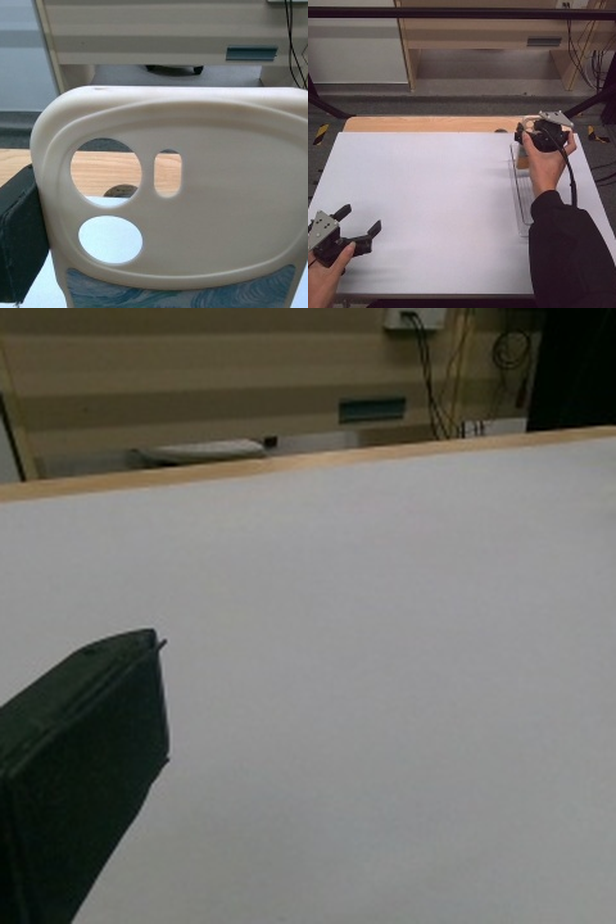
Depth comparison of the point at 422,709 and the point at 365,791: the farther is the point at 422,709.
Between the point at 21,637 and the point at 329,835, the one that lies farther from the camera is the point at 21,637.
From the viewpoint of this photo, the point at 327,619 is 28.1cm away.
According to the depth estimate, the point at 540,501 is 41.4cm from the camera.
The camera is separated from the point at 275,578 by 31.5cm.
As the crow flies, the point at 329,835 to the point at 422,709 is 7.0cm.
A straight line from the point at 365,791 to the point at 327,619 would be 10.7cm long.
